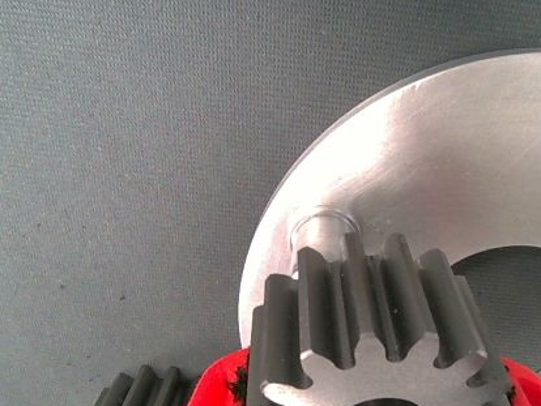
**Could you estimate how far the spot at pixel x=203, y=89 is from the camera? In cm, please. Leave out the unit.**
11.5

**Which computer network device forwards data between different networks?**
A router

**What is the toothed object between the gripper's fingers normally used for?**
Transmitting rotation between machine parts

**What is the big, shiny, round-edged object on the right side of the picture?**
A metal disc with a hole

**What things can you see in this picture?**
A gear between red gripper fingers, part of another toothed piece, and a shiny metal disc with a peg, on a grey surface.

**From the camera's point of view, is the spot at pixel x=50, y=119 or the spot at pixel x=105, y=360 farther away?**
spot at pixel x=105, y=360

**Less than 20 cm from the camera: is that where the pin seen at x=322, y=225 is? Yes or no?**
yes

